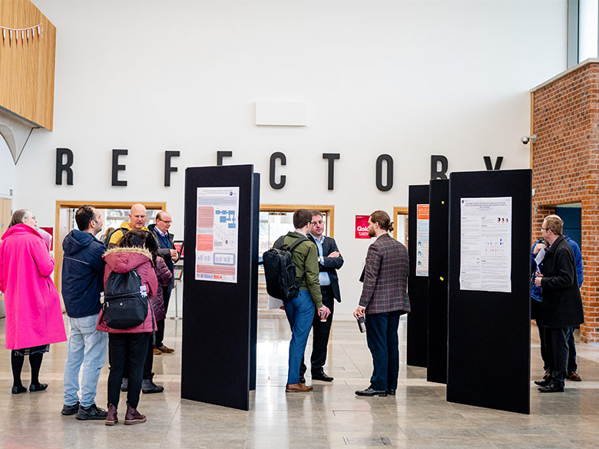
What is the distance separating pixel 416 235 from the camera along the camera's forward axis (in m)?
7.26

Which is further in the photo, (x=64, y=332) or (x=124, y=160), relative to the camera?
(x=124, y=160)

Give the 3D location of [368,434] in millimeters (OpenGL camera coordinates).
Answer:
(484, -1464, -4778)

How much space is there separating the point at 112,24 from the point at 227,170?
7.14 m

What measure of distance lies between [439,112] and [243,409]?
7581 mm

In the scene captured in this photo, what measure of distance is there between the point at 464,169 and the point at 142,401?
7.46 meters

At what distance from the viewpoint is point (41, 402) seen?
5.56 meters

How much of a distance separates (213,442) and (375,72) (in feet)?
27.3

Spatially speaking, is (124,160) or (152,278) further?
(124,160)

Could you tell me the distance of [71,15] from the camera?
11.5 metres

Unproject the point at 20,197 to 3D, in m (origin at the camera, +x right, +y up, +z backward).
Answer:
(-4.56, 0.44, -11.32)

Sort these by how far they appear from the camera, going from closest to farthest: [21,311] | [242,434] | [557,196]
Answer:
1. [242,434]
2. [21,311]
3. [557,196]

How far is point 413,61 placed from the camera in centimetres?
1161

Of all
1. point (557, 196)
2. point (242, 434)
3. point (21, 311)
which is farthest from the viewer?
point (557, 196)

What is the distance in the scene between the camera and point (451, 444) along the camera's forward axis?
4.55 m

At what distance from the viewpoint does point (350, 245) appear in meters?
11.6

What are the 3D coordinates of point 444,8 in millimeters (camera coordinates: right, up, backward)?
(2458, 3664, -11644)

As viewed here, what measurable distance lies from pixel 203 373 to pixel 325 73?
712cm

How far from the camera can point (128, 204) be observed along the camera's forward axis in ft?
37.5

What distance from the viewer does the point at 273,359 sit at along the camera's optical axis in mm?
7634

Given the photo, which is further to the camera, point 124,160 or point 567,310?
point 124,160

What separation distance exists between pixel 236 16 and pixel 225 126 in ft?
6.08

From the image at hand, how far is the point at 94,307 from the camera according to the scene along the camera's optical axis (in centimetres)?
503
